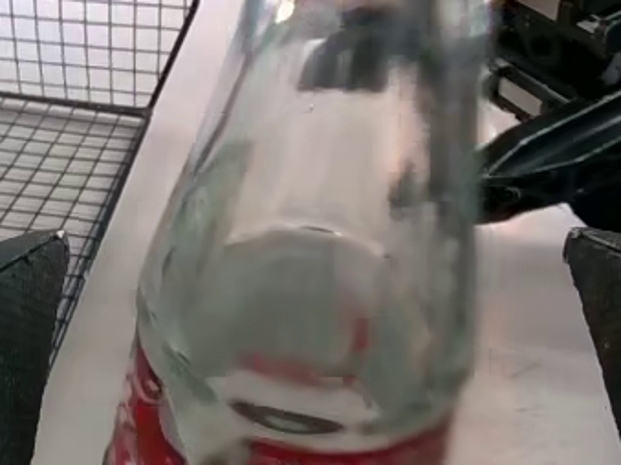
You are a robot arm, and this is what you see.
Query: Please tell me the depth of pixel [193, 443] as seen from the camera.
Result: 4 inches
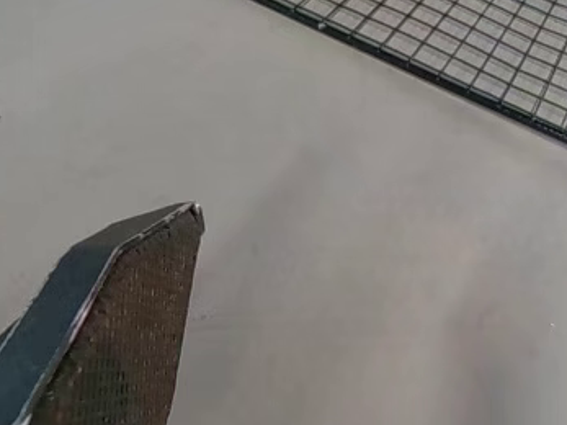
Query: Please tell me the depth of pixel [486, 102] as seen from the camera.
Result: 9 inches
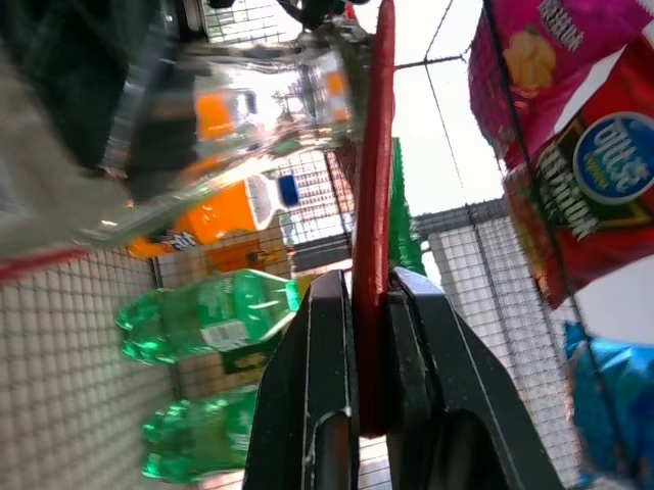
Query: Please tell me the depth of pixel [201, 441] as seen from the camera.
Result: 13 inches
